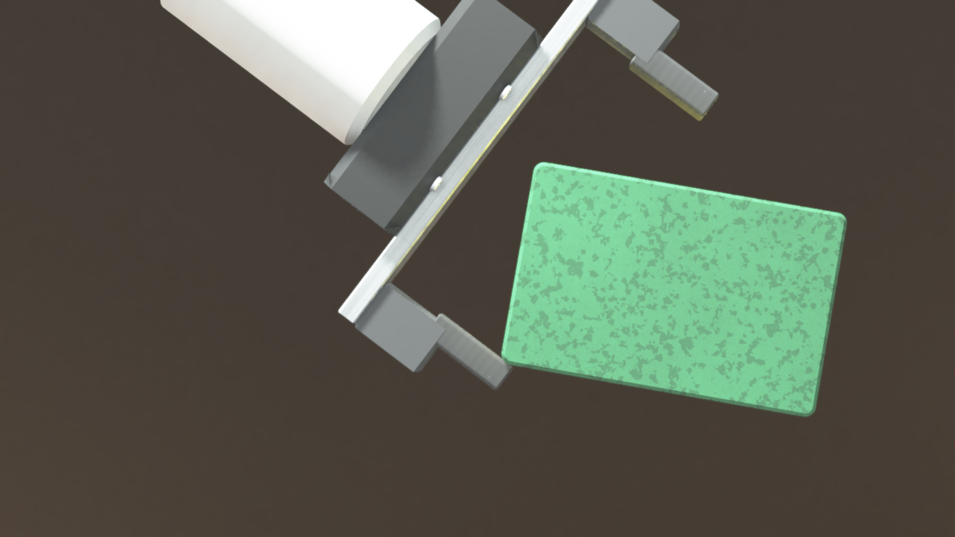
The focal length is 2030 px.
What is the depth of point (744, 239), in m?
0.59
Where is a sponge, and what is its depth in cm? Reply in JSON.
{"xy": [674, 289], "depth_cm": 58.8}
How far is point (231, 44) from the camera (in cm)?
60.2
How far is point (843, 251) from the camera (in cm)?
105.0
